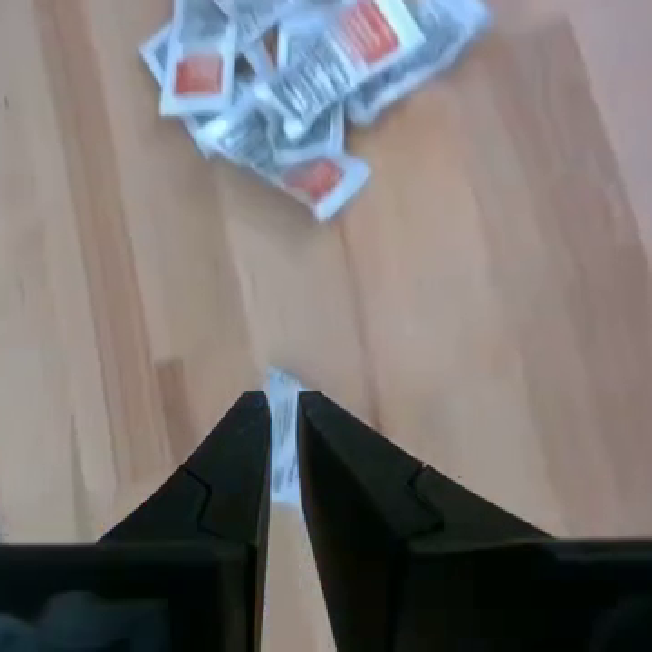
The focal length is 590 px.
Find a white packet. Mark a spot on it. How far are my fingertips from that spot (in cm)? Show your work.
Where the fingertips would meet: at (296, 420), depth ≈ 10.9 cm
White packet: at (372, 37), depth ≈ 20.7 cm
Ahead = object depth - fingertip depth = 20.7 - 10.9 = 9.8 cm
Right of the fingertips ≈ 3.6 cm
Down from the fingertips ≈ -11.8 cm
Straight-line distance = √(ahead² + right² + down²) = √(9.8² + 3.6² + (-11.8)²) = 15.8 cm
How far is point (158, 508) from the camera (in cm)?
6.4
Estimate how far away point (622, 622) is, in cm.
3.7
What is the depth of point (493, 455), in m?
0.194
